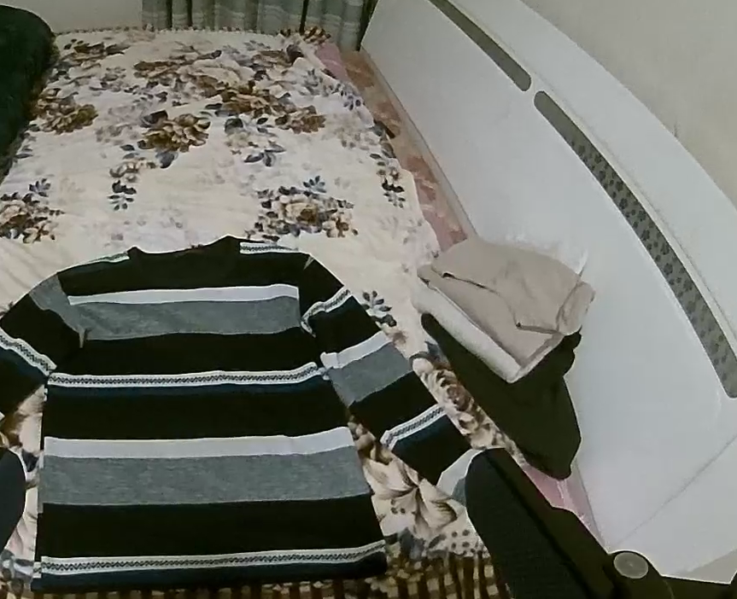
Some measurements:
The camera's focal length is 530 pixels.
Checking: how far is the surface at [469, 275] from the white headboard at [634, 267]? No need to be exact. Tell me briefly.
Looks like 0.31 metres.

What distance separates the white headboard at [634, 267] from the camera? No need to be exact. Answer in a sentence.
It's 0.81 metres away.

What's the range from the camera to the surface at [507, 214]? No need to be exact. Tell me briefly.
About 1.10 metres.

